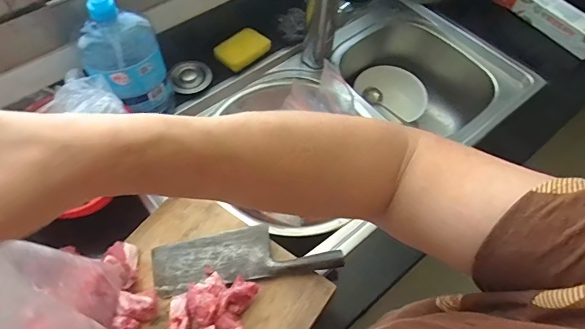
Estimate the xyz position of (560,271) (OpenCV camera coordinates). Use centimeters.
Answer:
(14.3, 5.7, 21.6)

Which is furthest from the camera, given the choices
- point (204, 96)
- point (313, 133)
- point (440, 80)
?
point (440, 80)

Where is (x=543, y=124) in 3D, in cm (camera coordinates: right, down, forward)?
(59.8, -9.5, 97.0)

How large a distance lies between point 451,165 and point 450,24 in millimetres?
741

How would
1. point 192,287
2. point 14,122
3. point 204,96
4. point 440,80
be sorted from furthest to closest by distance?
point 440,80 → point 204,96 → point 192,287 → point 14,122

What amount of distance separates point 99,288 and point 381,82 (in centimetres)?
79.0

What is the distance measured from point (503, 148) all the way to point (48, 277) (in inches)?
44.06

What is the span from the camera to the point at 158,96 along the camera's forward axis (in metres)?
0.69

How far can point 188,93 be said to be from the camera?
0.77m

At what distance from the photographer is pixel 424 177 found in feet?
0.89

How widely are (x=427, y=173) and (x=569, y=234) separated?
8.5cm

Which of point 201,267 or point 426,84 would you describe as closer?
point 201,267

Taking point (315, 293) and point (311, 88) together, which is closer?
point (315, 293)

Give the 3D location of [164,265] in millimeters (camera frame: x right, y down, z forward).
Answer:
(-184, 144, 567)

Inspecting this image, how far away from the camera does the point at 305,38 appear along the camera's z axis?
82.9 centimetres

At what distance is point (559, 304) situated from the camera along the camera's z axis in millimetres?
213

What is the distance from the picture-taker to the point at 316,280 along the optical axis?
562 millimetres

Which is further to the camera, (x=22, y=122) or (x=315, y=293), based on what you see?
(x=315, y=293)

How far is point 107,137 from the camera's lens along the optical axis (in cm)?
18.3

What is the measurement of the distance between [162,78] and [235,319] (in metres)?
0.41

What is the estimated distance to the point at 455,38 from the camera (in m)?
0.89

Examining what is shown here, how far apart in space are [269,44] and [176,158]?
0.67m

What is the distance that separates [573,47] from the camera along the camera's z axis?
82.1cm
